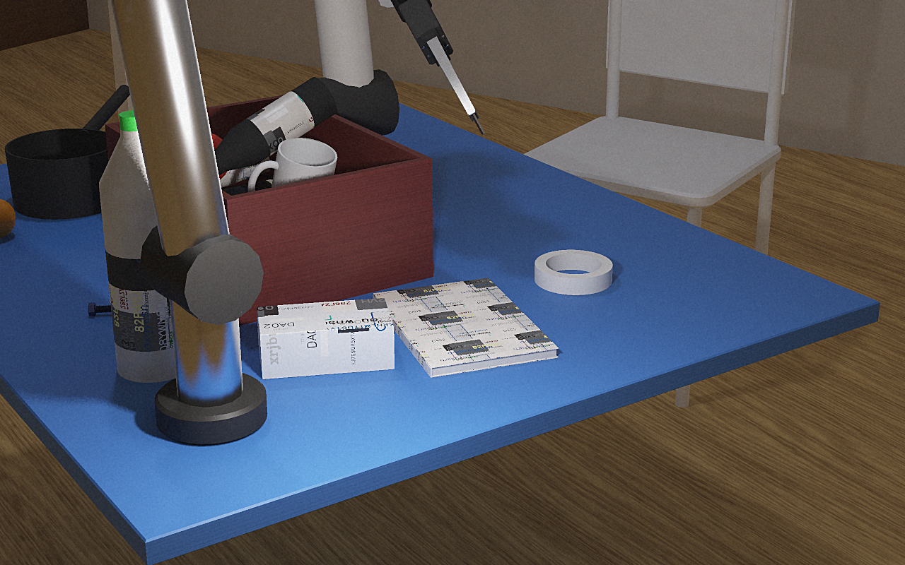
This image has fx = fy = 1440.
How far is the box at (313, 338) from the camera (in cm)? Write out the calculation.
True size ≈ 15.6 cm
Edge pixels: (259, 343), (393, 333)
Apparent size = sqrt((393 - 259)^2 + (343 - 333)^2) = 134 px
Distance = focal length * true size / apparent size = 1440 * 15.6 / 134 = 167.6 cm
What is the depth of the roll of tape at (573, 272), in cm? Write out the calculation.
True size ≈ 10.3 cm
Edge pixels: (534, 272), (611, 272)
Apparent size = 611 - 534 = 77 px
Distance = focal length * true size / apparent size = 1440 * 10.3 / 77 = 192.6 cm
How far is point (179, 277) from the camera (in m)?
1.468
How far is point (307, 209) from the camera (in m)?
1.831
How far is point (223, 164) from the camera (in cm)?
195.2
